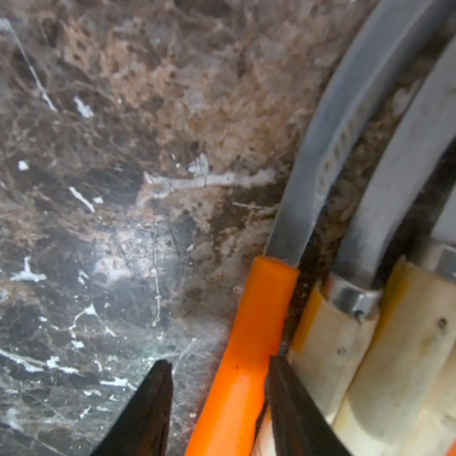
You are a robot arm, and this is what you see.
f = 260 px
Input: Seen from the camera, does reaching the wooden handle located at (425, 303) from its right put the hand between the outermost orange handle located at (222, 436) and the wooden handle located at (425, 303)?
Output: no
Input: Rotate the picture 90 degrees clockwise. Does the outermost orange handle located at (222, 436) end up above or below the wooden handle located at (425, 303)?
Output: above
